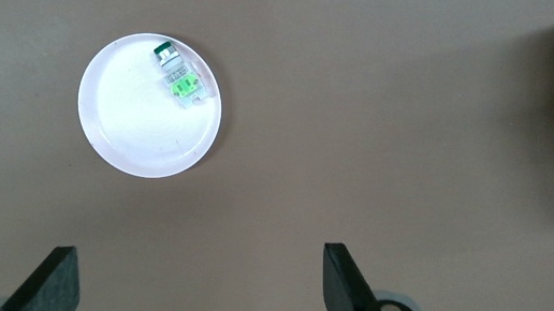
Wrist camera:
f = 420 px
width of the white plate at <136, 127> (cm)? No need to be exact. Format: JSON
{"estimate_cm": 18}
